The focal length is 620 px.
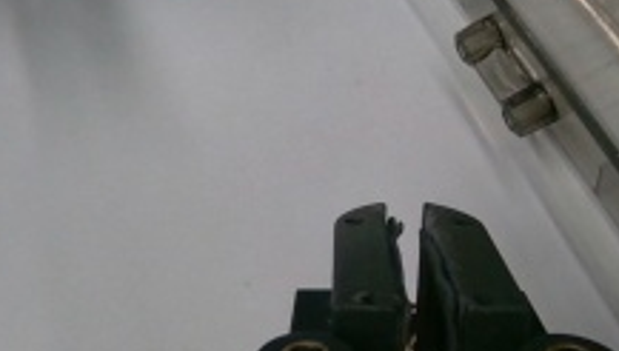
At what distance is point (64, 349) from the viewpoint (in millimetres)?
188

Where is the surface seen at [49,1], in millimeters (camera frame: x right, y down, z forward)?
(-104, -70, 257)

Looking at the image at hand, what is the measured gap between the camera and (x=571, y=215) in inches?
6.17

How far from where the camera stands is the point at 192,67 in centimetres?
21.9

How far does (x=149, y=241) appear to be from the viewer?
0.194 metres

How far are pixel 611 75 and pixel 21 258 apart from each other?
0.625 ft

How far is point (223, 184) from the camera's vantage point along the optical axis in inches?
7.65

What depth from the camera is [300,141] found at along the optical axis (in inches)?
7.57

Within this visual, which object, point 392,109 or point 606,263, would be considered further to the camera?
point 392,109

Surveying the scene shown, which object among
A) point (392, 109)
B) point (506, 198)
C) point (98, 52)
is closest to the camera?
point (506, 198)

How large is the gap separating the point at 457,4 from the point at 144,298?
132 mm

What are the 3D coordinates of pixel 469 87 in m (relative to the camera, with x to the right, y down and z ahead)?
(0.047, -0.026, 0.182)

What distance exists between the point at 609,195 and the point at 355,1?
105 millimetres

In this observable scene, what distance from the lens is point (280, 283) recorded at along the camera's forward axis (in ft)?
0.572

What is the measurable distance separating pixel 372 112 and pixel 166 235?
2.89 inches

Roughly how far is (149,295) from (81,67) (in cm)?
9.8

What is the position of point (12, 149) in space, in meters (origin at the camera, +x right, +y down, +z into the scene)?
(-0.107, -0.009, 0.229)

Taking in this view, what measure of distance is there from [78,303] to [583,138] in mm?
152

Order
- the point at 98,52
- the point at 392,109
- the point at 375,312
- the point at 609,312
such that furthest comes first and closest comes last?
the point at 98,52 → the point at 392,109 → the point at 609,312 → the point at 375,312

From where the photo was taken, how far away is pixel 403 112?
185 millimetres

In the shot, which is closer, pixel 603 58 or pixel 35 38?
pixel 603 58

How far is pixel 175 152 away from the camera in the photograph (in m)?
0.205

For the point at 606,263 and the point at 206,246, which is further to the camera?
the point at 206,246
